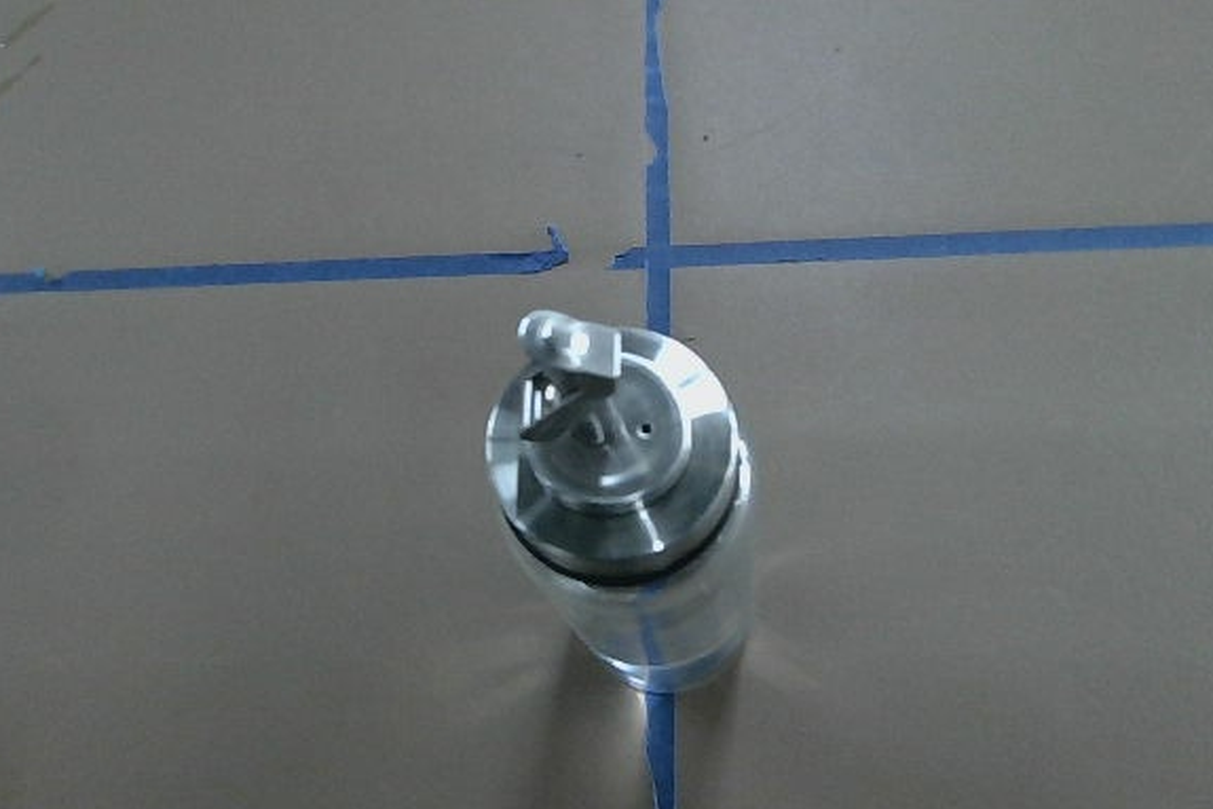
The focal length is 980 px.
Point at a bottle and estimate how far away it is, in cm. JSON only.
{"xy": [616, 450], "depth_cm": 18.9}
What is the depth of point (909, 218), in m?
0.397
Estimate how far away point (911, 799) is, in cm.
31.8
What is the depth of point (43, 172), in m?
0.445
